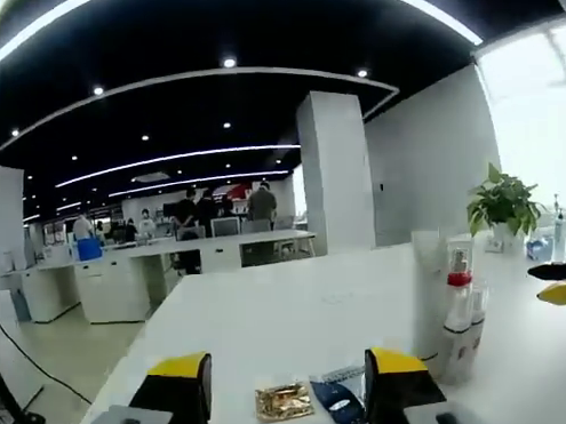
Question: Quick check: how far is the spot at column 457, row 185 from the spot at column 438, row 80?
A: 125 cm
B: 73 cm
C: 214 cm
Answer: A: 125 cm

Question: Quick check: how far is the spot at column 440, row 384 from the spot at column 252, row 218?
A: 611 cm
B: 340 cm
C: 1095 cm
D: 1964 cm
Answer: B: 340 cm

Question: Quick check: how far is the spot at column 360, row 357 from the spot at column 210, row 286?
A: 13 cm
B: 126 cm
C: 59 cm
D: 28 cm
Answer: C: 59 cm

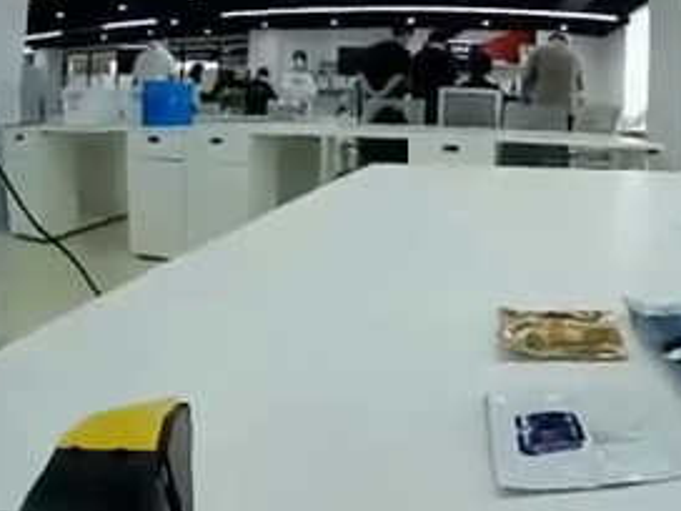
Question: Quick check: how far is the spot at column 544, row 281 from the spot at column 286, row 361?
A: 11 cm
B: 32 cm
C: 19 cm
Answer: C: 19 cm

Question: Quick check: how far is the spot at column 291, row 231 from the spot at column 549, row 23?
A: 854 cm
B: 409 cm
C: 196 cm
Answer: B: 409 cm

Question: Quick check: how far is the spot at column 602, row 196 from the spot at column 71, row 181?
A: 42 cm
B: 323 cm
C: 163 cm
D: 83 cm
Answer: B: 323 cm

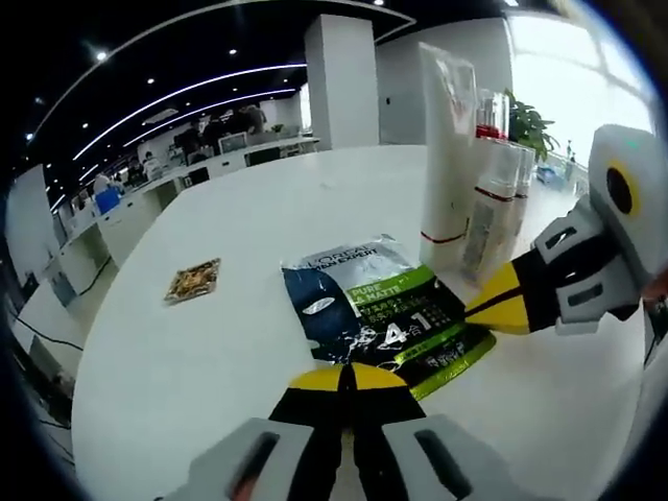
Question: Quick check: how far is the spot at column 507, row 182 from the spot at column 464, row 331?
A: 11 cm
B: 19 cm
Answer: A: 11 cm

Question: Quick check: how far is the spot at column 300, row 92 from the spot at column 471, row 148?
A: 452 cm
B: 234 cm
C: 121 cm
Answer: A: 452 cm

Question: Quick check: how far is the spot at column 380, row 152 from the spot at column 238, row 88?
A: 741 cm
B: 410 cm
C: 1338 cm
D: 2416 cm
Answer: B: 410 cm

